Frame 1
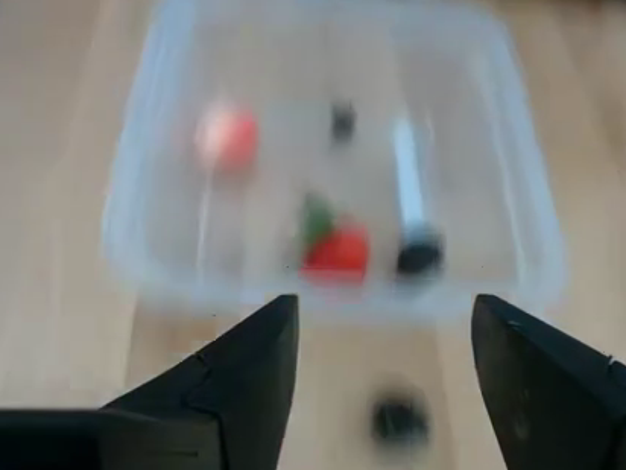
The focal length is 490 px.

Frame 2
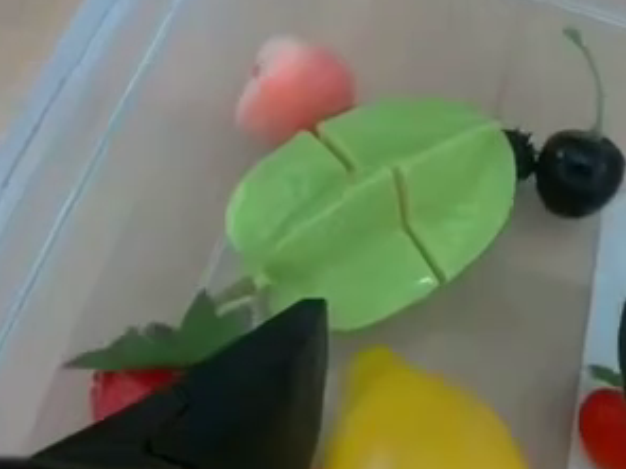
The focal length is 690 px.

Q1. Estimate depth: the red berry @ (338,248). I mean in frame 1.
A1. 8.7 inches.

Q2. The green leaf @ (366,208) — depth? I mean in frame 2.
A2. 5.8 inches.

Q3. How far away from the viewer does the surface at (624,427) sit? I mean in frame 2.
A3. 6.4 inches.

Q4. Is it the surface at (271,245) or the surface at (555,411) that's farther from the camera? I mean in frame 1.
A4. The surface at (271,245).

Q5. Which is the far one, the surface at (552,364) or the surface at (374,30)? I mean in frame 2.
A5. The surface at (374,30).

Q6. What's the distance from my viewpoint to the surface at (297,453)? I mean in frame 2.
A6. 3.2 inches.

